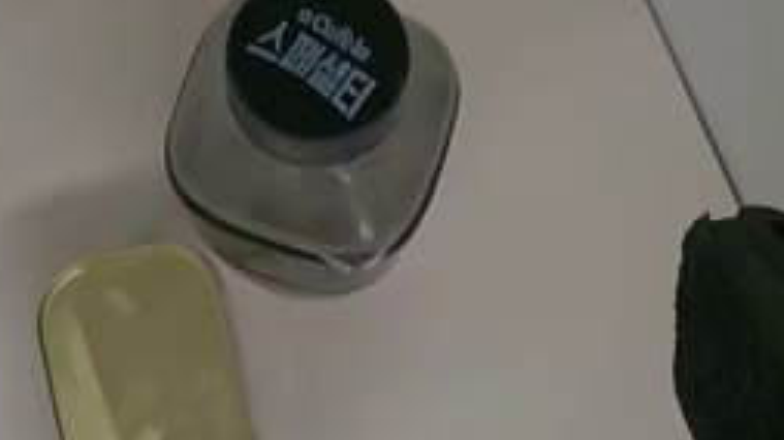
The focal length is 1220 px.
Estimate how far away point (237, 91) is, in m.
0.252
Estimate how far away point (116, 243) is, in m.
0.407
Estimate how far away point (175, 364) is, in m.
0.352
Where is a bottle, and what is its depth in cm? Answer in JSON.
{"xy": [320, 100], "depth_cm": 25.1}
